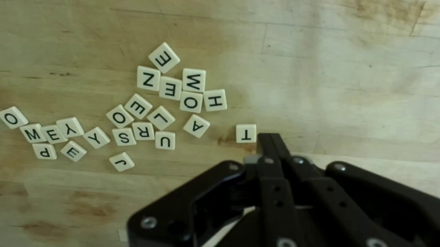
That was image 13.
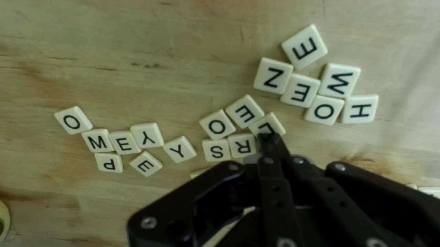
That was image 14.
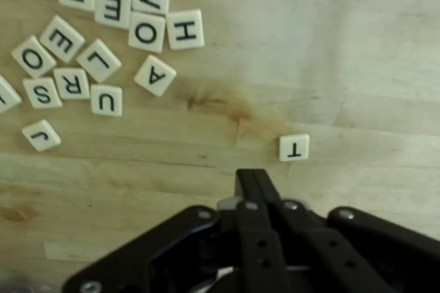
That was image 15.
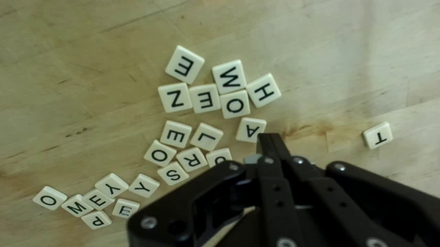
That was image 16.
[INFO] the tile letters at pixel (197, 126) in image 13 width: 2 cm
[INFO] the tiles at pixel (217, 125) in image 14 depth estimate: 17 cm
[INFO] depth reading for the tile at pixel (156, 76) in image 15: 20 cm
